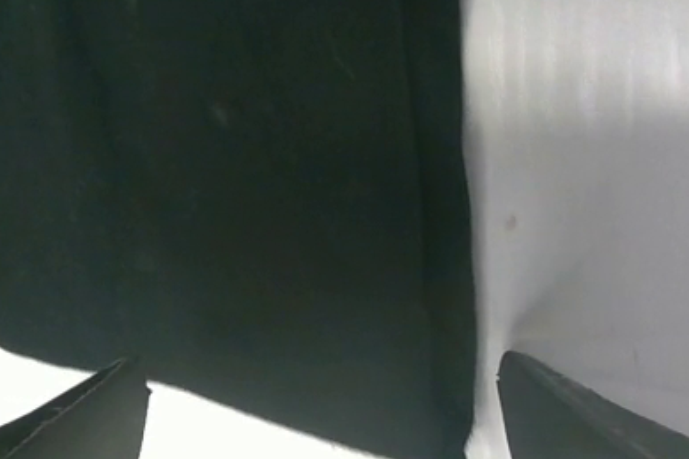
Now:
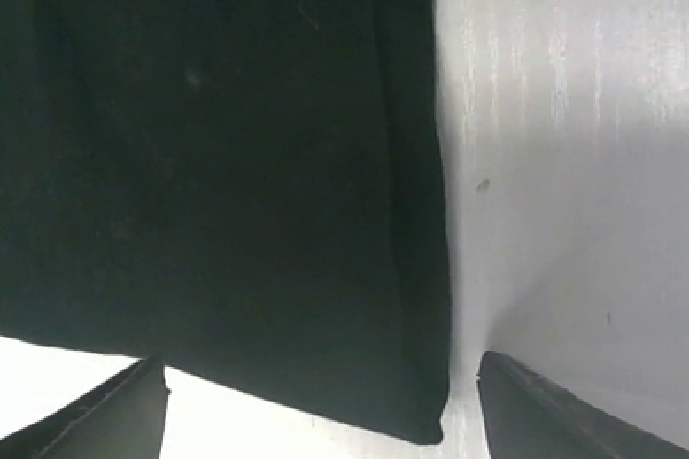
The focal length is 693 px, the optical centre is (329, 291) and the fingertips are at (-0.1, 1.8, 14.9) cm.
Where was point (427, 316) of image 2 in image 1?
[455, 343]
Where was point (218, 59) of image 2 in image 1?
[248, 98]
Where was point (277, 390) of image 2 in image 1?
[295, 413]
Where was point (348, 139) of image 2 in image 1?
[377, 176]
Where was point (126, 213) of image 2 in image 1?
[150, 244]
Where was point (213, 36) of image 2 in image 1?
[242, 74]
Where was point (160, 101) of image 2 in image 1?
[186, 135]
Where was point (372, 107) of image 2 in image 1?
[403, 146]
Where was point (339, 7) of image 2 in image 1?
[371, 53]
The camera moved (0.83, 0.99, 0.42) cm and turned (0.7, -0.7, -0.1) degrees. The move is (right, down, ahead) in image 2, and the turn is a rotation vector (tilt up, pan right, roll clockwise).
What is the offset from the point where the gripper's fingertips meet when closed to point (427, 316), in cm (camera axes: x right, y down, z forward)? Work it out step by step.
In image 1: (455, 343)
Lens distortion: small
Without the rotation = (455, 343) rotated by (-0.7, 0.7, 0.1) degrees = (464, 352)
Parallax in x = 464 - 427 = 37 px
Pixels from centre = 464 - 329 = 135 px
Depth = (focal length * move right - pixels from centre * move ahead) / parallax = (693 * 0.83 - 135 * 0.42) / 37 = (575.19 - 56.7) / 37 = 518.49 / 37 = 14.0 cm
Right of the camera = (x - centre x) * depth / focal length = (427 - 329) * 14.0 / 693 = 2.0 cm
Down from the camera = (y - centre y) * depth / focal length = (316 - 291) * 14.0 / 693 = 0.5 cm
Offset = (right, down, depth) - fingertips = (2.0, 0.5, 14.0) - (-0.1, 1.8, 14.9) = (2.1, -1.3, -0.9) cm
Between the fingers? maybe
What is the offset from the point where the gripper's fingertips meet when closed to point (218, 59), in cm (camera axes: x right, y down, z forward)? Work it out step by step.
In image 1: (248, 98)
Lens distortion: small
Without the rotation = (248, 98) rotated by (-0.7, 0.7, 0.1) degrees = (257, 107)
Parallax in y = 107 - 59 = 48 px
Pixels from centre = 107 - 291 = -184 px
Depth = (focal length * move down - pixels from centre * move ahead) / parallax = (693 * 0.99 - (-184) * 0.42) / 48 = (686.07 - (-77.28)) / 48 = 763.35 / 48 = 15.9 cm
Right of the camera = (x - centre x) * depth / focal length = (218 - 329) * 15.9 / 693 = -2.5 cm
Down from the camera = (y - centre y) * depth / focal length = (59 - 291) * 15.9 / 693 = -5.3 cm
Offset = (right, down, depth) - fingertips = (-2.5, -5.3, 15.9) - (-0.1, 1.8, 14.9) = (-2.4, -7.1, 1.0) cm
Between the fingers? no
